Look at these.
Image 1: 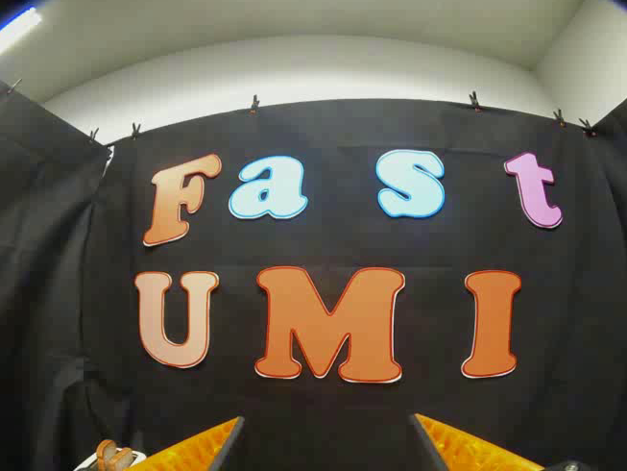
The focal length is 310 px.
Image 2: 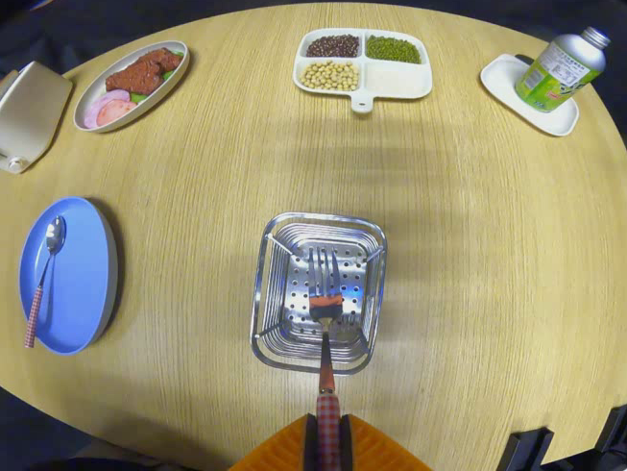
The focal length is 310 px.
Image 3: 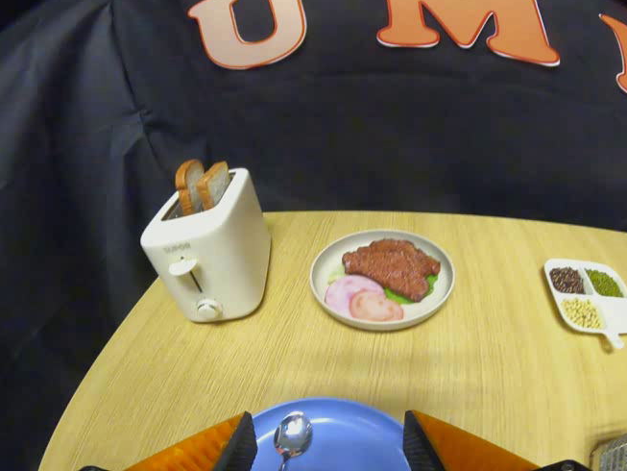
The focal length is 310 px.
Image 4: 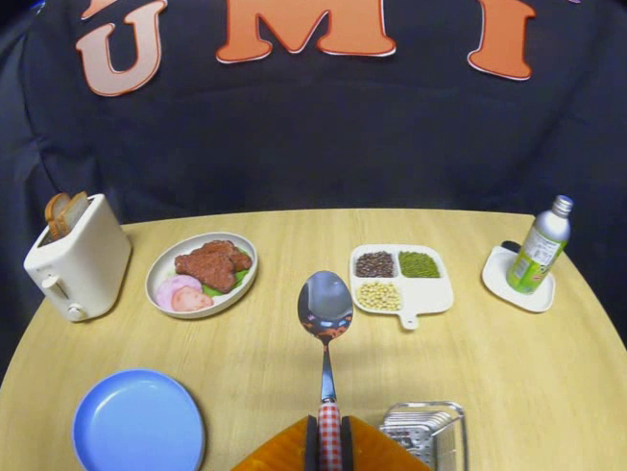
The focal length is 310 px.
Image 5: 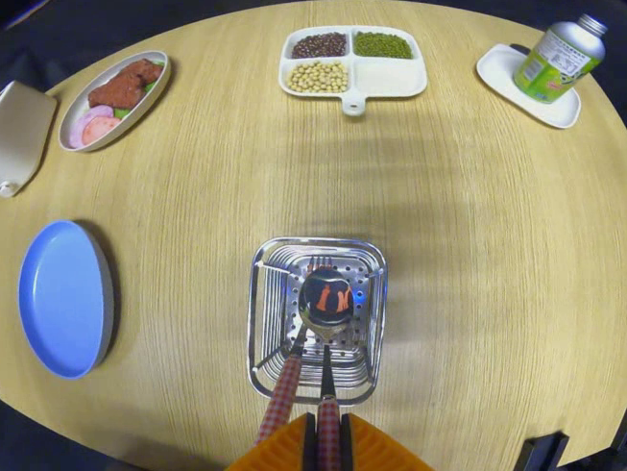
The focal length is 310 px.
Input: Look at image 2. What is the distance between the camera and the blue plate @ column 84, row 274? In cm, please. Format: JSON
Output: {"estimate_cm": 30.6}
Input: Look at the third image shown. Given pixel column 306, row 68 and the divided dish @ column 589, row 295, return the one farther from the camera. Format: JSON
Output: {"estimate": "pixel column 306, row 68"}
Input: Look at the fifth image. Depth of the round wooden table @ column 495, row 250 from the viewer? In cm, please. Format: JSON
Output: {"estimate_cm": 25.6}
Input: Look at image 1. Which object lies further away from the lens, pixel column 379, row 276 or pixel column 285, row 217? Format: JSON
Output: {"estimate": "pixel column 285, row 217"}
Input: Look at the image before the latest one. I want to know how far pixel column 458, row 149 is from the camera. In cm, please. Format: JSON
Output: {"estimate_cm": 61.4}
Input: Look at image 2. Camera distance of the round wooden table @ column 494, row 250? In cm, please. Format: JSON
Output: {"estimate_cm": 27.5}
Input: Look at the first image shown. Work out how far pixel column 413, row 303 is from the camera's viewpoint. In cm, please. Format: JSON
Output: {"estimate_cm": 70.3}
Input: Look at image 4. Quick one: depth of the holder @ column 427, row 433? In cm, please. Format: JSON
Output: {"estimate_cm": 25.5}
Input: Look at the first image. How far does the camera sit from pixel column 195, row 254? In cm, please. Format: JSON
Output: {"estimate_cm": 86.0}
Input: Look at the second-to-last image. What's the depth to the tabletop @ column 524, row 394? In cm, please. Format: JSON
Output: {"estimate_cm": 28.4}
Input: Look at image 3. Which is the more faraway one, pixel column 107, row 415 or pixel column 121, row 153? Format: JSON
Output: {"estimate": "pixel column 121, row 153"}
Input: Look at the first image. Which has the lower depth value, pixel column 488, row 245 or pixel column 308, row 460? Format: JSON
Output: {"estimate": "pixel column 308, row 460"}
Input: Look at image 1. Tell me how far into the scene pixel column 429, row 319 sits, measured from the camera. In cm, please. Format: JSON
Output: {"estimate_cm": 68.2}
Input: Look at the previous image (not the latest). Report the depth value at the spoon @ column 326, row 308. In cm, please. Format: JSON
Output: {"estimate_cm": 18.8}
